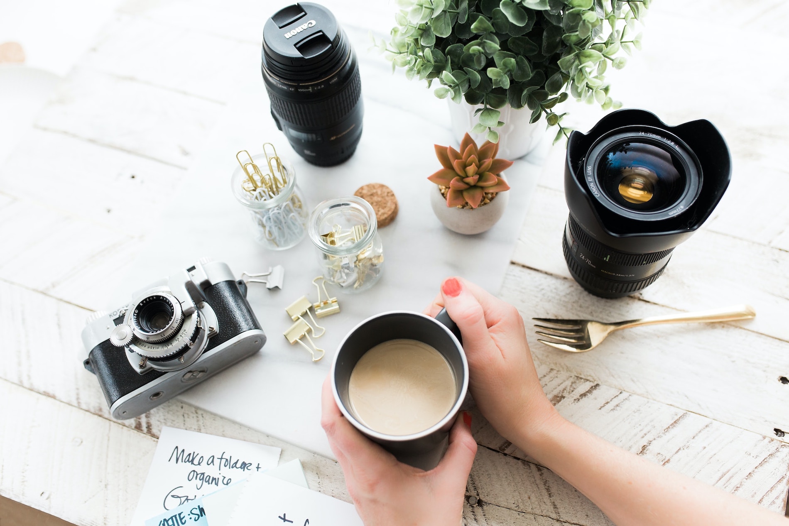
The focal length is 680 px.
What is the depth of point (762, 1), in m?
0.61
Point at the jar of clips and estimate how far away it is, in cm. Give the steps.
Position in the image: (270, 199)
Edges: (244, 150), (292, 246)
Span in pixels = sqrt((292 - 244)**2 + (246 - 150)**2) = 107 px
Real span ~ 8.5 cm
Distance from the camera = focal length * real span / span in pixels = 680 * 8.5 / 107 = 54.0 cm
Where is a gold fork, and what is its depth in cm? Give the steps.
Position in the image: (599, 329)
Edges: (538, 339), (754, 311)
Span in pixels = sqrt((754 - 538)**2 + (339 - 311)**2) = 218 px
Real span ~ 16.3 cm
Distance from the camera = focal length * real span / span in pixels = 680 * 16.3 / 218 = 50.8 cm
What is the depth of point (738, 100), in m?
0.57
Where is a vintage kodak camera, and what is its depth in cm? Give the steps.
Position in the image: (170, 337)
Edges: (98, 378), (244, 297)
Span in pixels = sqrt((244 - 98)**2 + (378 - 297)**2) = 167 px
Real span ~ 12.0 cm
Distance from the camera = focal length * real span / span in pixels = 680 * 12.0 / 167 = 48.9 cm
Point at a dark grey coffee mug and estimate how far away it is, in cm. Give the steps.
Position in the image: (409, 329)
Edges: (390, 313), (423, 468)
Span in pixels = sqrt((423 - 390)**2 + (468 - 313)**2) = 158 px
Real span ~ 9.6 cm
Distance from the camera = focal length * real span / span in pixels = 680 * 9.6 / 158 = 41.3 cm
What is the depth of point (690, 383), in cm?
50.4
